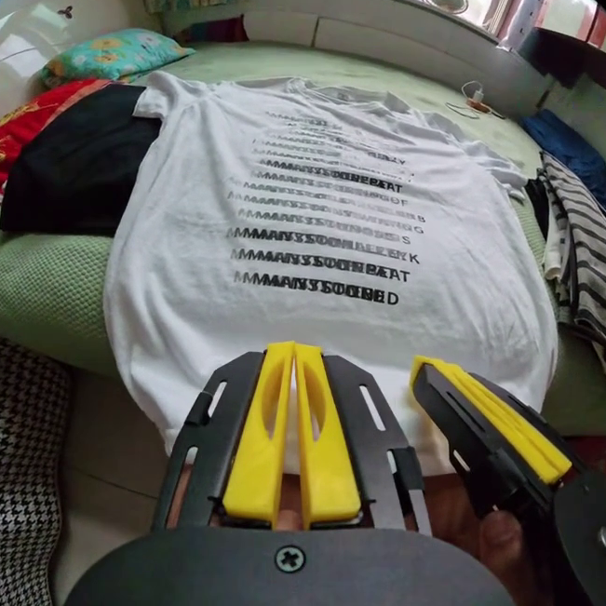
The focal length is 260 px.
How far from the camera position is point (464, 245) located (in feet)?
0.931

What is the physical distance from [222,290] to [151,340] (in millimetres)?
78

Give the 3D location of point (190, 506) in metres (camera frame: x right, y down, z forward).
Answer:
(-0.030, 0.051, 0.049)

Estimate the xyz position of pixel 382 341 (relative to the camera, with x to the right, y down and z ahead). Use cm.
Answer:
(7.1, 3.2, 22.3)

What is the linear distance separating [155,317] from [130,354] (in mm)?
42

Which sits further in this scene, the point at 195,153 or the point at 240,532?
the point at 195,153

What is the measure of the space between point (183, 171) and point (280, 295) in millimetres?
220

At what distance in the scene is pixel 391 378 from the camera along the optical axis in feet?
0.684

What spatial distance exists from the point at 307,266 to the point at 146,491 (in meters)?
0.640

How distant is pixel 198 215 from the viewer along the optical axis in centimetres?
26.7

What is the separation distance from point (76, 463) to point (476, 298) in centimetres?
92.3

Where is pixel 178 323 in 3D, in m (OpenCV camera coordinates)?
(-0.109, 0.014, 0.212)

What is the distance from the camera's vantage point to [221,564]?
0.033m

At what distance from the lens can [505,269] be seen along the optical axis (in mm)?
272

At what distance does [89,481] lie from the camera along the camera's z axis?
0.424 metres

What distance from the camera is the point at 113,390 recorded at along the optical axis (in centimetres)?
54.6

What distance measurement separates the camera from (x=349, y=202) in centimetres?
30.0

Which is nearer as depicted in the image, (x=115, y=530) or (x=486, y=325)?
(x=486, y=325)

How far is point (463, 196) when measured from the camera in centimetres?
33.6

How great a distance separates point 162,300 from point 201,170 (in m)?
0.185

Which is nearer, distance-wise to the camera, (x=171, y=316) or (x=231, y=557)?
(x=231, y=557)

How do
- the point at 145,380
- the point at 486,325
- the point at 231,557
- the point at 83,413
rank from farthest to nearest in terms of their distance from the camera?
the point at 83,413 > the point at 486,325 > the point at 145,380 > the point at 231,557

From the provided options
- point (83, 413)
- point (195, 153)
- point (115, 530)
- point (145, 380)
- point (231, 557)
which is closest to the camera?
point (231, 557)
